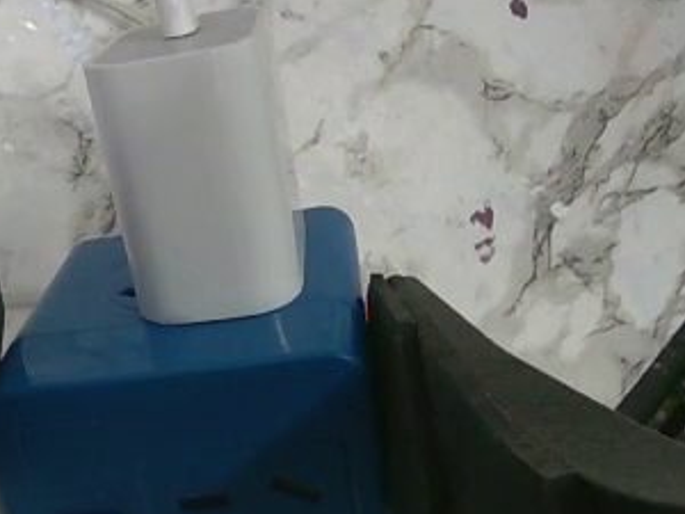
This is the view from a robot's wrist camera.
Question: What is the distance between the camera and the spot at column 115, row 158? Tell me briefly.
Answer: That's 5.1 in.

Question: The spot at column 638, row 172 — depth? Tell me briefly.
Answer: Roughly 14.2 in.

Question: How far is the spot at column 122, row 462 from the spot at column 606, row 512? Tell me briefly.
Answer: Around 3.2 in.

Question: Say the depth of the spot at column 416, row 99. Tell me briefly.
Answer: I'd say 12.4 in.

Question: Tell me the distance from the viewpoint to the spot at column 122, row 462. Tell me briefly.
Answer: It's 5.1 in away.

Question: Note to self: check how much farther the spot at column 238, row 419 is from the camera than the spot at column 606, row 512. Tell me briefly.
Answer: Something like 2.4 in.

Question: What is the depth value of the spot at column 412, row 396? Tell me briefly.
Answer: Roughly 4.7 in.

